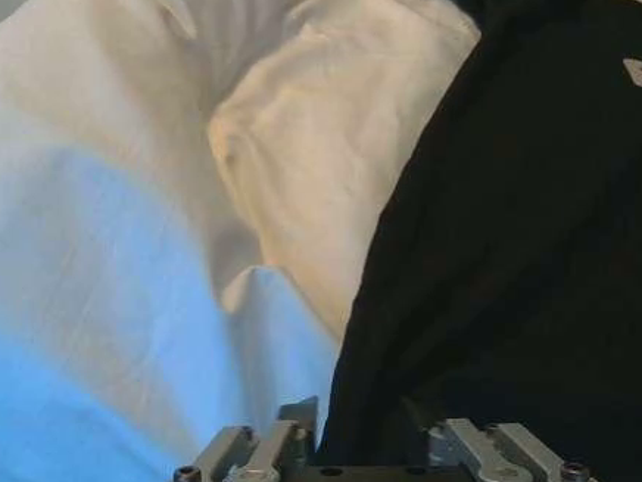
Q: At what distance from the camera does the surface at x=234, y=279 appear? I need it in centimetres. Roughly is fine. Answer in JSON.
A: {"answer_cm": 27}
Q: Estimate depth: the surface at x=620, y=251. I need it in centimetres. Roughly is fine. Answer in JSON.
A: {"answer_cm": 34}
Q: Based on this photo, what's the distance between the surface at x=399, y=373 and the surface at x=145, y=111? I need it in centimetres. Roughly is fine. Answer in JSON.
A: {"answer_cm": 18}
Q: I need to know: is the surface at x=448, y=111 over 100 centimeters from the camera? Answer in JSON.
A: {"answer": false}
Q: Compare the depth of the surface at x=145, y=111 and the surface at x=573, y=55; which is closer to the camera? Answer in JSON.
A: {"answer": "surface at x=145, y=111"}
